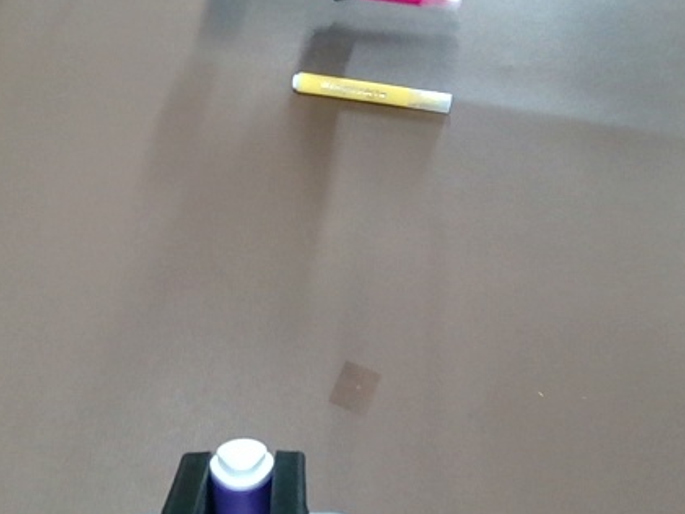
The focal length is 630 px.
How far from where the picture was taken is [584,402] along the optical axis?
0.407 meters

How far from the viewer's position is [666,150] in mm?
547

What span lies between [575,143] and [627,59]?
0.141 meters

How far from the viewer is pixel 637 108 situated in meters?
0.575

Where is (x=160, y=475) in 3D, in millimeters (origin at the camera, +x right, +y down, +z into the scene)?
(-103, 123, 347)

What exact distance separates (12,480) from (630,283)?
420 mm

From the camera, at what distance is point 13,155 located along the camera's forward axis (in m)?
0.462

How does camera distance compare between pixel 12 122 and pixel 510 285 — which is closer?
pixel 510 285

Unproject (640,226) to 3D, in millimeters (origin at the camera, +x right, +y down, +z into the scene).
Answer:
(222, -23, 495)

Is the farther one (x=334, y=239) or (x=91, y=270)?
(x=334, y=239)

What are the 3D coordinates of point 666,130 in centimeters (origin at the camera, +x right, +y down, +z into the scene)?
(27.5, -10.8, 56.2)

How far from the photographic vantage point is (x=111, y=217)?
441 millimetres

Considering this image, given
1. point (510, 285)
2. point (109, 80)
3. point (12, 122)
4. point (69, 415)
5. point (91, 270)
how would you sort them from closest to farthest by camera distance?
point (69, 415) < point (91, 270) < point (510, 285) < point (12, 122) < point (109, 80)

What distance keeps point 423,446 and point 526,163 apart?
255 millimetres

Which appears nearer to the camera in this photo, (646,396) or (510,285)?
(646,396)

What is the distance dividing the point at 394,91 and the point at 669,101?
0.817 ft

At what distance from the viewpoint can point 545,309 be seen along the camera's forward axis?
443 mm

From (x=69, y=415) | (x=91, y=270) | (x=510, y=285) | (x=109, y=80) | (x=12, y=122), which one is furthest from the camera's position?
(x=109, y=80)

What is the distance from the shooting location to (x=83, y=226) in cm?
43.3

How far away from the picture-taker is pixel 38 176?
0.454m

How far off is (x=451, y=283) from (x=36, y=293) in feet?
0.920

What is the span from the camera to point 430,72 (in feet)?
1.877

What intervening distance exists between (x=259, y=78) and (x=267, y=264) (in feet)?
0.636
